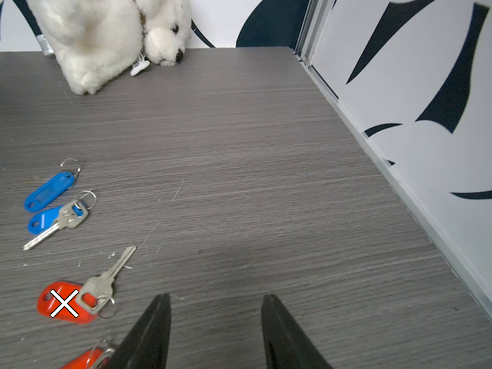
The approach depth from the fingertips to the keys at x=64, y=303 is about 1.5 inches.
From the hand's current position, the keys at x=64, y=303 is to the left.
